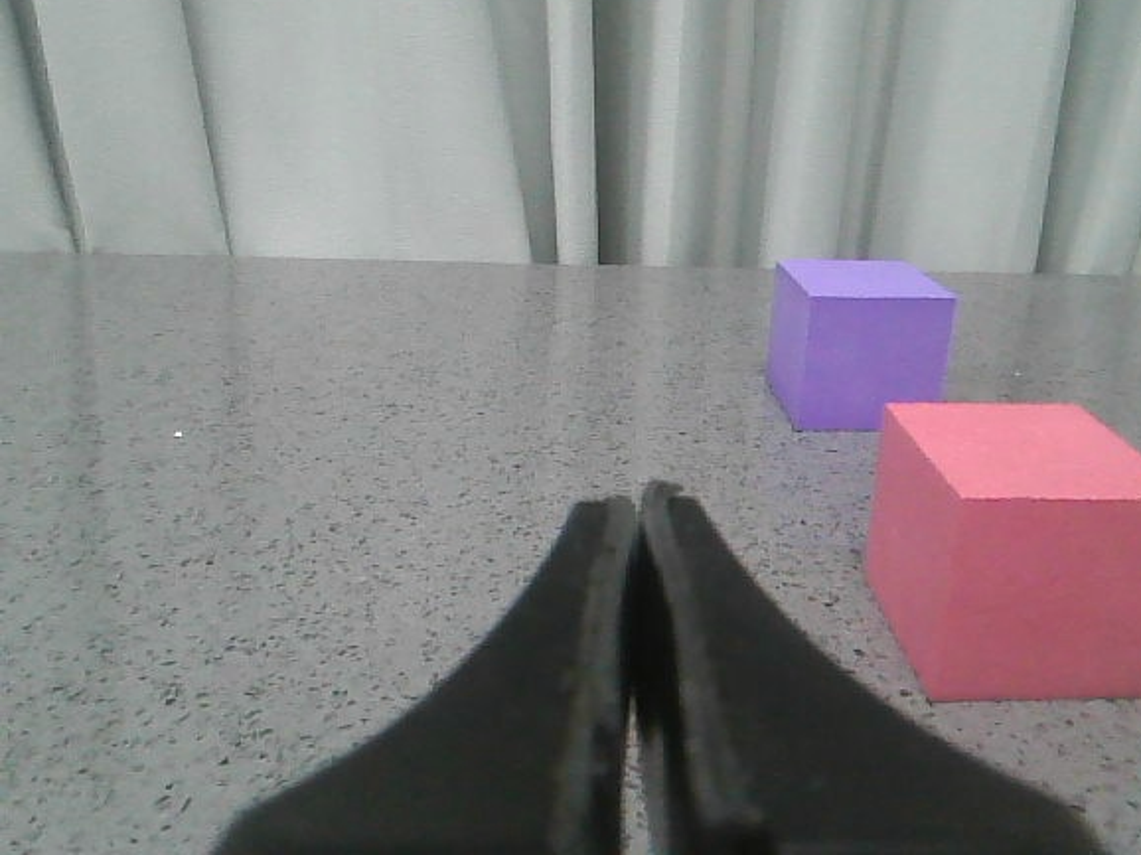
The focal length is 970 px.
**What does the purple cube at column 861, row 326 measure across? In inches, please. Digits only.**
3.1

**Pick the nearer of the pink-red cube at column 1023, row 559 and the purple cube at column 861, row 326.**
pink-red cube

